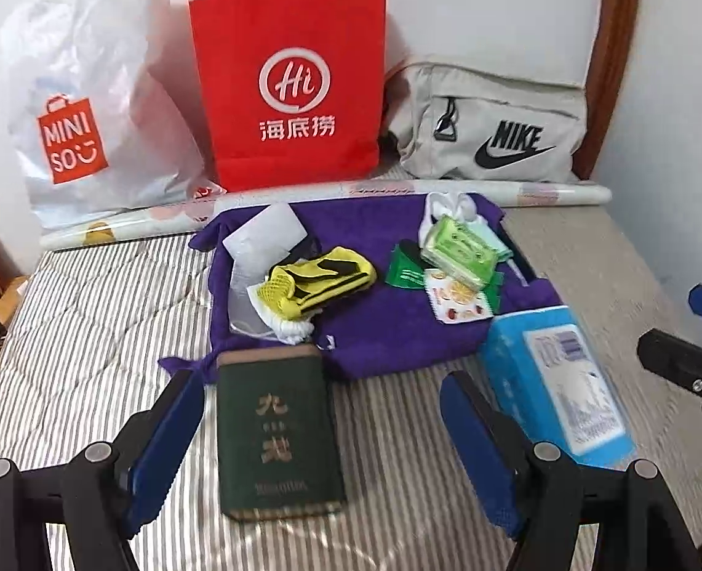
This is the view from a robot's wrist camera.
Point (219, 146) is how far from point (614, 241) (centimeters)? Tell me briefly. Just about 60.9 cm.
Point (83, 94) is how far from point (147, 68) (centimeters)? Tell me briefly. Just about 7.9 cm.
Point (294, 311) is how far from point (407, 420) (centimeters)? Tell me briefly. Just about 13.3 cm.
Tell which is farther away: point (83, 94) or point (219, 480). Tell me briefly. Point (83, 94), I'd say.
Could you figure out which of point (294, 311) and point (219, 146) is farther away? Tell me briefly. Farther: point (219, 146)
